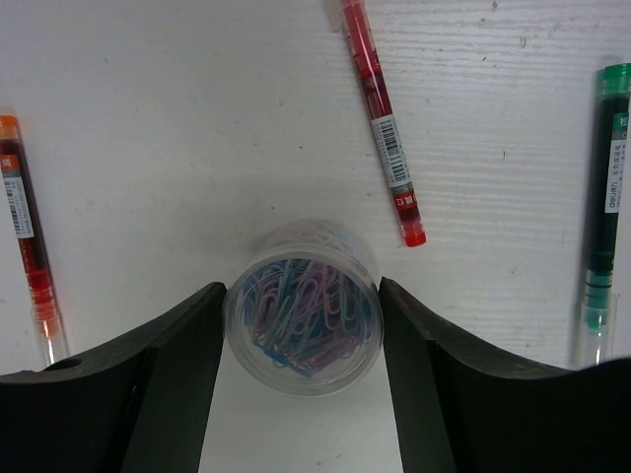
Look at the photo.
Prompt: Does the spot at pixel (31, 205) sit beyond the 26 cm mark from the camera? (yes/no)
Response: No.

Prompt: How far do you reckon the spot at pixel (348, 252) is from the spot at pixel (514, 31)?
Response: About 11 cm, straight-line.

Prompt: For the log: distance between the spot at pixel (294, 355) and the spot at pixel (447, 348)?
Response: About 8 cm, straight-line.

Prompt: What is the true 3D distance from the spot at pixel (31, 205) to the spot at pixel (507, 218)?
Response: Roughly 23 cm.

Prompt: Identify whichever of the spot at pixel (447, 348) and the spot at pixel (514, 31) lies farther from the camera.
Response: My answer is the spot at pixel (514, 31).

